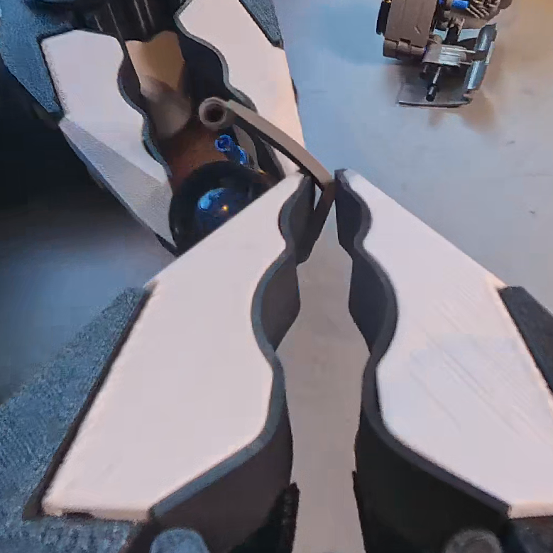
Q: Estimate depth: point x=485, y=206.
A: approximately 263 mm
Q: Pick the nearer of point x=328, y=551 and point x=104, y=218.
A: point x=328, y=551
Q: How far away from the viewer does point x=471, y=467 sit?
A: approximately 68 mm
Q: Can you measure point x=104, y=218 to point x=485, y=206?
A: approximately 208 mm
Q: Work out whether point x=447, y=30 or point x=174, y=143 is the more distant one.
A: point x=447, y=30
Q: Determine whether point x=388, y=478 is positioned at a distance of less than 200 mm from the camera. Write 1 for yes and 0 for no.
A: 1
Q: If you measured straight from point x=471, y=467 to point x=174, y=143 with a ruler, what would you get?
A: approximately 216 mm
